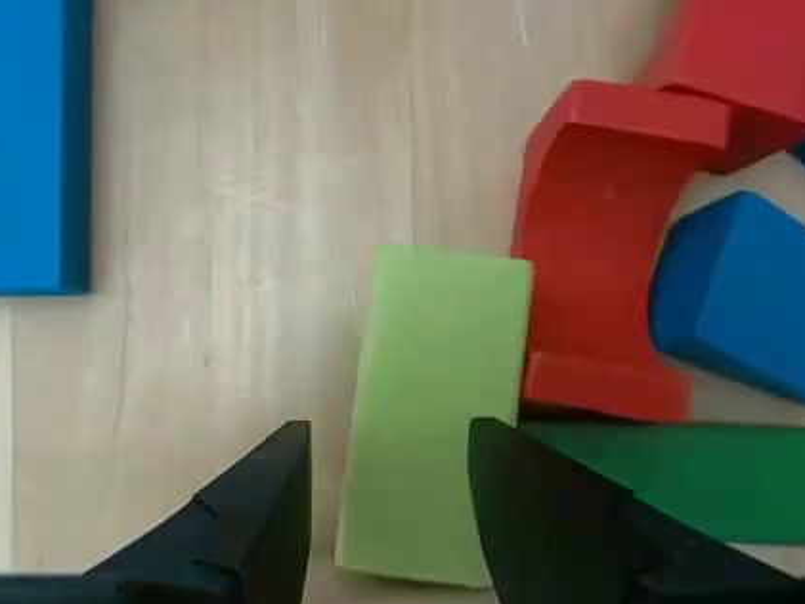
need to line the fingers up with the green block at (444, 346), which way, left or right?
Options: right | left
right
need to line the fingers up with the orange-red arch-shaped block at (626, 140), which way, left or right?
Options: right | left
right
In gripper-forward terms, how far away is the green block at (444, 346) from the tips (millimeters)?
11 mm
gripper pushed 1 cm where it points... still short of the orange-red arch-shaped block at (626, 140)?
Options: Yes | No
Yes
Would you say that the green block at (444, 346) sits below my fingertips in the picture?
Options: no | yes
no
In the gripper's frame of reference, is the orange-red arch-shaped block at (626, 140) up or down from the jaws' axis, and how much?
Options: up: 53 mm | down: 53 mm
up: 53 mm
